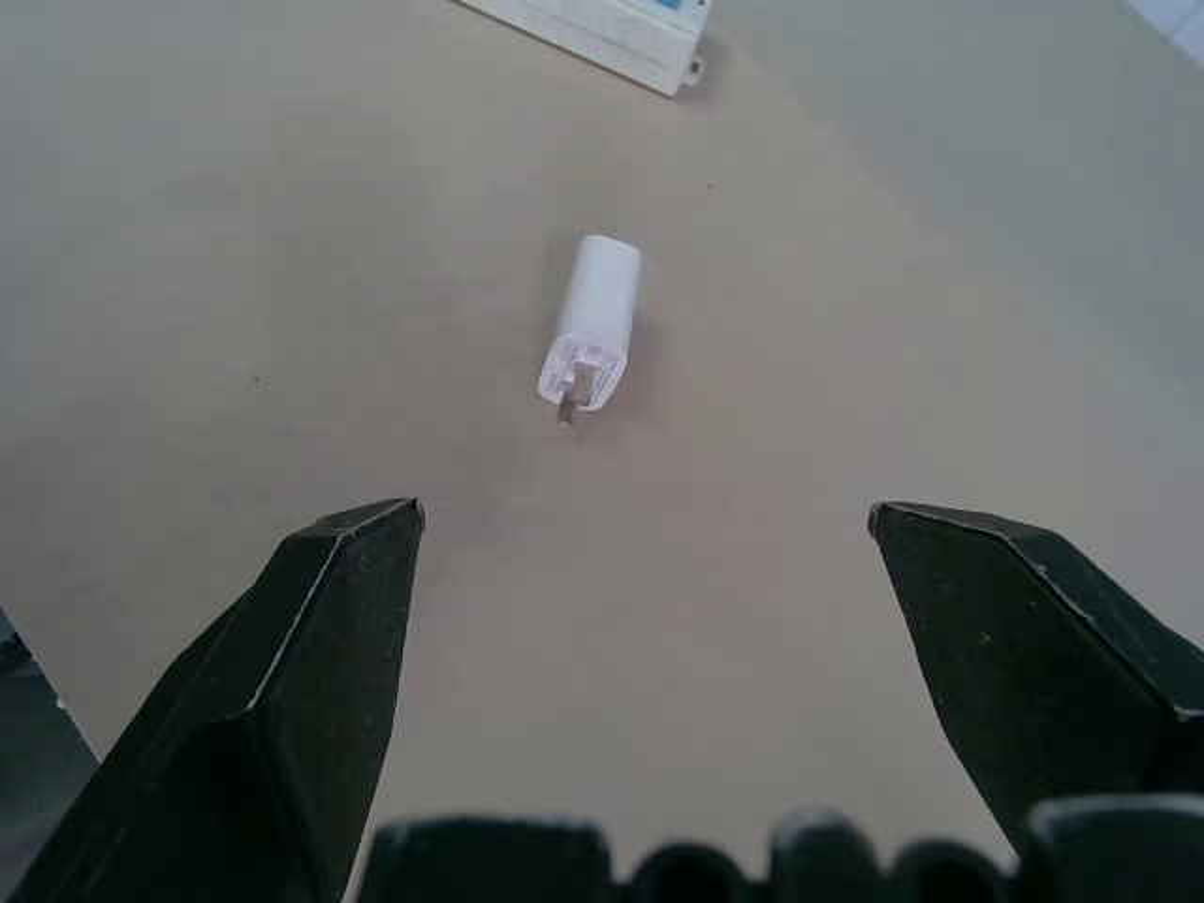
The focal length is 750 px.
For a two-finger grasp, how wide is the white charger near [587, 356] (m)? Maybe 0.023 m.
Work out how long the white charger near [587, 356] is. [m] I make the white charger near [587, 356] about 0.063 m.
how far is it the white charger near [587, 356] to the power strip near [646, 38]
[m] It comes to 0.191 m.
Check which of the white charger near [587, 356] and the power strip near [646, 38] is farther from the camera. The power strip, by depth.
